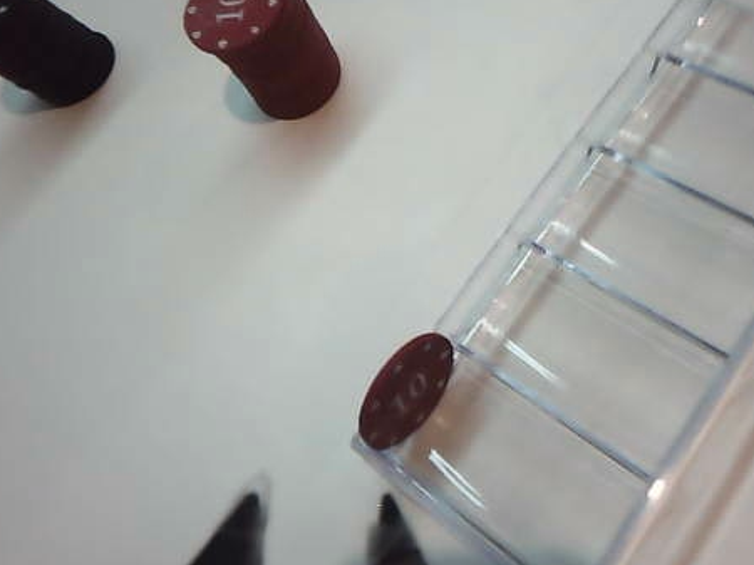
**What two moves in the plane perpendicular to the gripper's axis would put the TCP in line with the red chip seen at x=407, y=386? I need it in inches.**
0.5 inches to the right, then 2.7 inches down

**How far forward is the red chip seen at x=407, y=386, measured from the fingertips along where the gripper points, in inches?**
4.1 inches

